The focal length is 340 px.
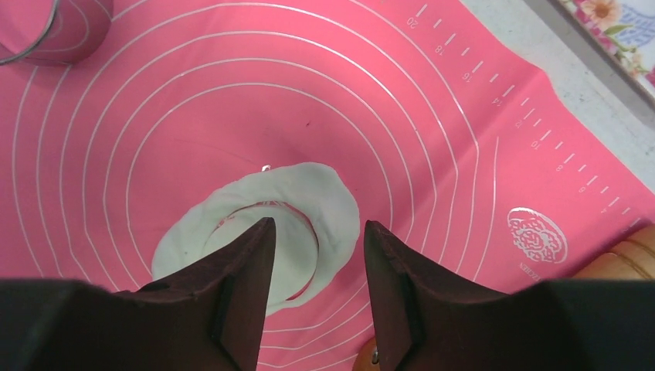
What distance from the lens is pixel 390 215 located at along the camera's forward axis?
0.184 meters

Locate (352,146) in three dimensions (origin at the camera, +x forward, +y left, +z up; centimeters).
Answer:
(17.4, -1.4, 2.0)

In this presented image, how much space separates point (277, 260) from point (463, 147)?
11.6 centimetres

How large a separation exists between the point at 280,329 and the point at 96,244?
11.7 cm

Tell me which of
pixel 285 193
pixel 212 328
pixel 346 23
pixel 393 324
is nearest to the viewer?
pixel 212 328

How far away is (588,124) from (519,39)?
5.9 centimetres

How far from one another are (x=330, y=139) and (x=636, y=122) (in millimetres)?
159

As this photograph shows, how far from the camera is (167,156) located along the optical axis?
6.89 inches

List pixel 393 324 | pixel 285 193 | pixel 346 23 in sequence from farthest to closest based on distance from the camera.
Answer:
pixel 285 193
pixel 346 23
pixel 393 324

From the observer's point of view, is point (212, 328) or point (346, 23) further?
point (346, 23)

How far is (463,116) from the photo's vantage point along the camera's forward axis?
6.66 inches

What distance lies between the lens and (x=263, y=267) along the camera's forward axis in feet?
0.398

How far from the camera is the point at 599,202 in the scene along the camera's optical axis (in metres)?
0.184

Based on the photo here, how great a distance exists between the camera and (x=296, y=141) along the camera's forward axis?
173 millimetres

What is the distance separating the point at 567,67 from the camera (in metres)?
0.165

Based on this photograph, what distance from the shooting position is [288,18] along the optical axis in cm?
15.7

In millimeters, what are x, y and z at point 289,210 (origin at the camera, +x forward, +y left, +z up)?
(181, 19, -14)

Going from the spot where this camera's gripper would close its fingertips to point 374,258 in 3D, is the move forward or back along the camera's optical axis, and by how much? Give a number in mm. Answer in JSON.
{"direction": "back", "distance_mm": 32}

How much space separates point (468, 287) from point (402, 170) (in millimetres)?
109

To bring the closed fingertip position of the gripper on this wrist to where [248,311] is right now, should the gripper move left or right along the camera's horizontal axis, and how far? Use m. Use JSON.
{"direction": "left", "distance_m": 0.019}

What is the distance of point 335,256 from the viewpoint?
189 millimetres

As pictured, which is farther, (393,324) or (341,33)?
(341,33)

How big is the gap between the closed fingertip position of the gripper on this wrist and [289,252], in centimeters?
4.4

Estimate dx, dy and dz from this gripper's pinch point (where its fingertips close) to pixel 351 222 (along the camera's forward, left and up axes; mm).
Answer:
(35, -17, -2)

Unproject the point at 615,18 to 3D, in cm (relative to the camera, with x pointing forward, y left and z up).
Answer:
(15.6, -13.7, 7.8)

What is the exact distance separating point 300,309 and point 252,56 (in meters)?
0.143
